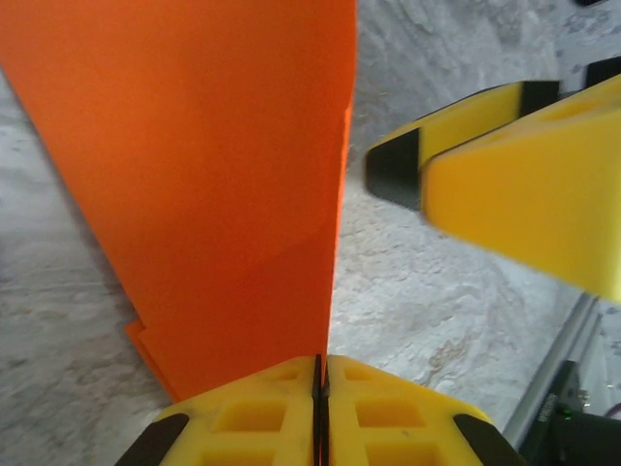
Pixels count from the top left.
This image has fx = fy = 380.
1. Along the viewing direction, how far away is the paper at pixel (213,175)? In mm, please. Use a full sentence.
The camera sees the paper at pixel (213,175) at a depth of 116 millimetres.
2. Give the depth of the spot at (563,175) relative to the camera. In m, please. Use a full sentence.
The depth of the spot at (563,175) is 0.065 metres.
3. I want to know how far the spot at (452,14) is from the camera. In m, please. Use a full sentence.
In camera coordinates, the spot at (452,14) has a depth of 0.259 metres.
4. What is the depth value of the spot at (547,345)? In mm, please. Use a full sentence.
The range from the camera to the spot at (547,345) is 355 millimetres.
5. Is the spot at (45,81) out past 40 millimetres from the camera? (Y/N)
Y.
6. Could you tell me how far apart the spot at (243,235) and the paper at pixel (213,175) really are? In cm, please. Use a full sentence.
Measured point to point, the spot at (243,235) and the paper at pixel (213,175) are 2.1 centimetres apart.
